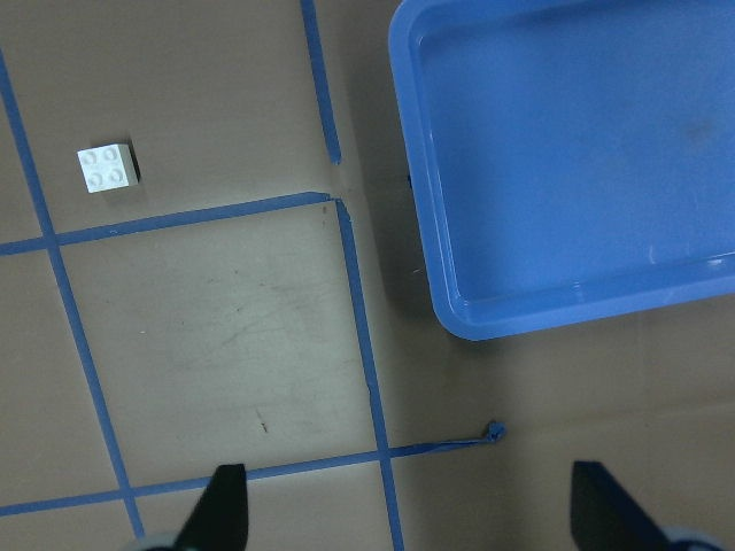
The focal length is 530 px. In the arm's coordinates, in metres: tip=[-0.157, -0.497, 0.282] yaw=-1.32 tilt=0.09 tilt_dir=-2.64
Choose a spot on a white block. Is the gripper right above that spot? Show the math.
White block: pixel (108, 169)
Going straight down, the gripper lands at: (379, 277)
Error right in the picture: about -0.206 m
Error up in the picture: about 0.094 m
Picture right, in the arm's axes = (cos(yaw), sin(yaw)) = (cos(-1.32), sin(-1.32)) = (0.248, -0.969)
Picture up, in the arm's axes = (-sin(yaw), cos(yaw)) = (0.969, 0.248)
Move = error right * picture right + error up * picture up = -0.206 * (0.248, -0.969) + 0.094 * (0.969, 0.248) = (0.040, 0.223) m
New position = tip + move = (-0.157, -0.497) + (0.040, 0.223) = (-0.117, -0.274) m
Length of the move = sqrt(0.040^2 + 0.223^2) = 0.227 m
Lined up (within 0.02 m)? 0.227 >= 0.02, so no
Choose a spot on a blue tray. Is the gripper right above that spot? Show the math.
Blue tray: pixel (570, 125)
Going straight down, the gripper lands at: (379, 277)
Error right in the picture: about 0.153 m
Error up in the picture: about 0.120 m
Picture right, in the arm's axes = (cos(yaw), sin(yaw)) = (cos(-1.32), sin(-1.32)) = (0.248, -0.969)
Picture up, in the arm's axes = (-sin(yaw), cos(yaw)) = (0.969, 0.248)
Move = error right * picture right + error up * picture up = 0.153 * (0.248, -0.969) + 0.120 * (0.969, 0.248) = (0.154, -0.118) m
New position = tip + move = (-0.157, -0.497) + (0.154, -0.118) = (-0.003, -0.615) m
Length of the move = sqrt(0.154^2 + (-0.118)^2) = 0.194 m
Lined up (within 0.02 m)? 0.194 >= 0.02, so no
